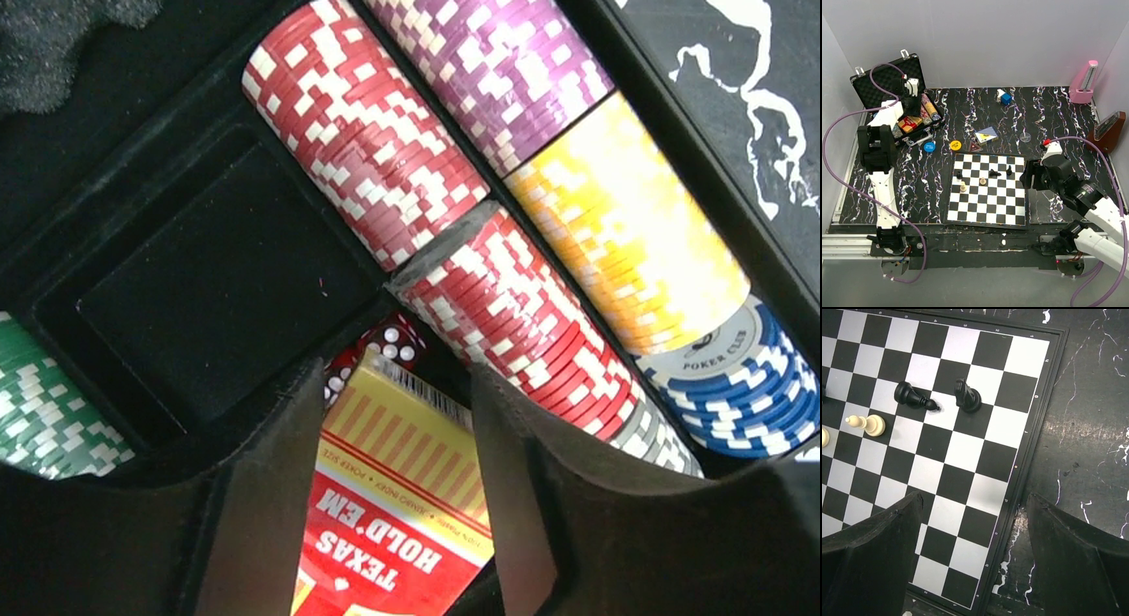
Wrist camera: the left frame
Operator: From where this photo was taken, how far away is the chip rows @ (520, 284)?
Robot: approximately 140 mm
Operator: How far is the red-yellow card box @ (387, 503) from me, looking through this camera?
Robot: approximately 145 mm
Operator: Please tell me the depth of the point at (591, 362) as seen from the camera.
Robot: approximately 144 mm
